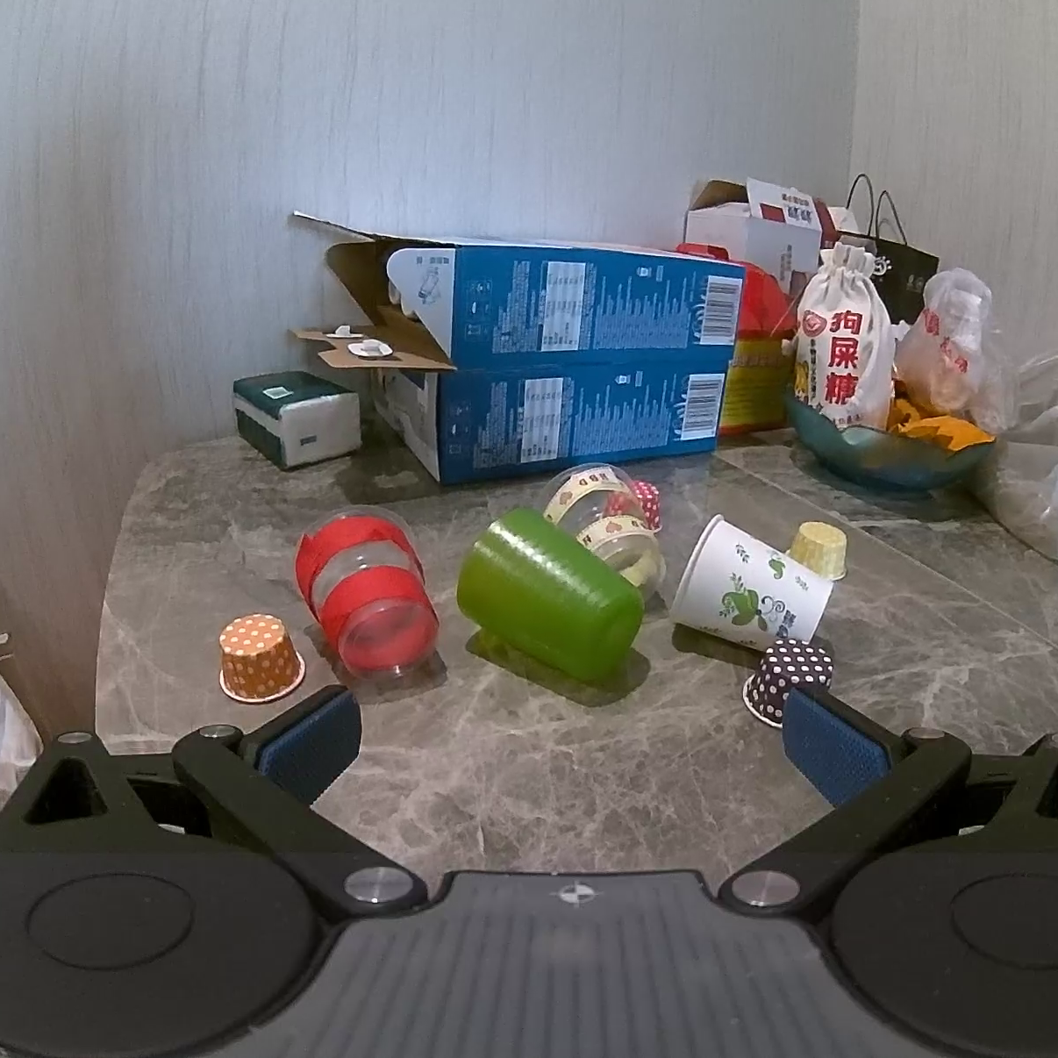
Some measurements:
> Tapping the green plastic cup @ (533,586) on its right side as the camera sees it: will that move the green plastic cup @ (533,586) away from the white paper cup @ (743,590)?
Yes
> From the camera's view, to catch the green plastic cup @ (533,586) before it topples sideways into the white paper cup @ (743,590), put the support on its left or right side?
Right
